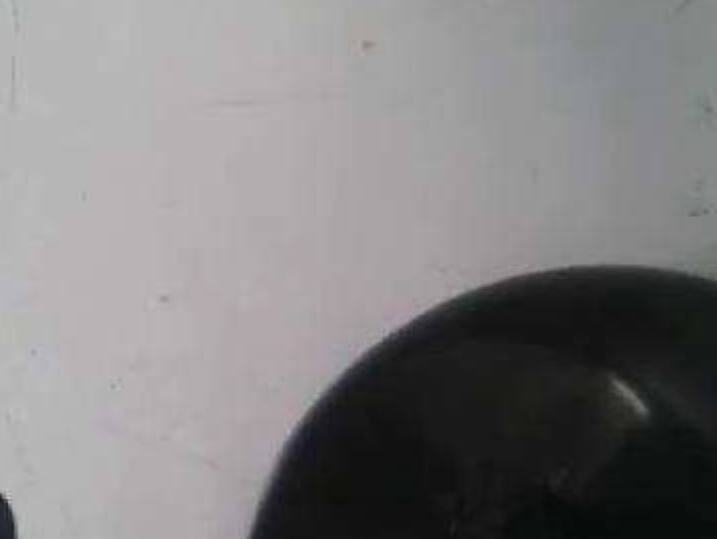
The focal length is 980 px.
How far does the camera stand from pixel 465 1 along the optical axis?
0.199 metres

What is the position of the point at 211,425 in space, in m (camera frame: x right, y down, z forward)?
(-0.028, 0.030, 0.185)

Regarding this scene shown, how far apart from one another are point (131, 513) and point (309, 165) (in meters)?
0.075

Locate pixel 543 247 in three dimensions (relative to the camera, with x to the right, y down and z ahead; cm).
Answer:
(3.5, -0.4, 19.3)

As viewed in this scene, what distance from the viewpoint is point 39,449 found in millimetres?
183

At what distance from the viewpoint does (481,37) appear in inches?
7.80

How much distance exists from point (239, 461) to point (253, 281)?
35mm

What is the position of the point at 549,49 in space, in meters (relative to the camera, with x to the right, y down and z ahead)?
(0.036, -0.042, 0.198)

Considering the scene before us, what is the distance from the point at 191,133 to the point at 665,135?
0.297 ft

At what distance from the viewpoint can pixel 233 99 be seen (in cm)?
19.5

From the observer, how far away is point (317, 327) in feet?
0.620

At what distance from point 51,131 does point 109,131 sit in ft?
0.038

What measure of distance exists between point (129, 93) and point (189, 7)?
21 mm

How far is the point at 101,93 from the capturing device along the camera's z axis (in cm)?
19.4

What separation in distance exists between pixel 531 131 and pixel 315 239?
1.82 inches

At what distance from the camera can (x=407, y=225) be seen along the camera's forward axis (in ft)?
0.631

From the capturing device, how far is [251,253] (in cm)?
19.0

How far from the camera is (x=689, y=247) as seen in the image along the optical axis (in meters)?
0.194
